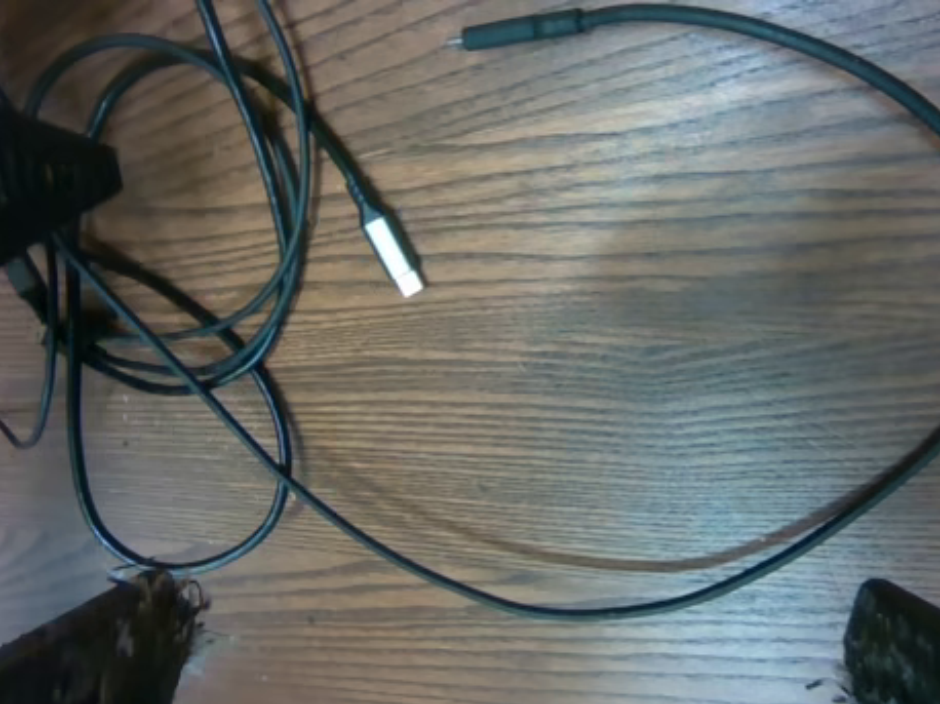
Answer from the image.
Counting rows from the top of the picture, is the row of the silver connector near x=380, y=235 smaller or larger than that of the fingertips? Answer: Smaller.
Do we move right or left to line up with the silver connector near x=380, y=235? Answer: Left.
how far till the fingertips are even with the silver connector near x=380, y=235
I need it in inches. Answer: Approximately 6.0 inches.
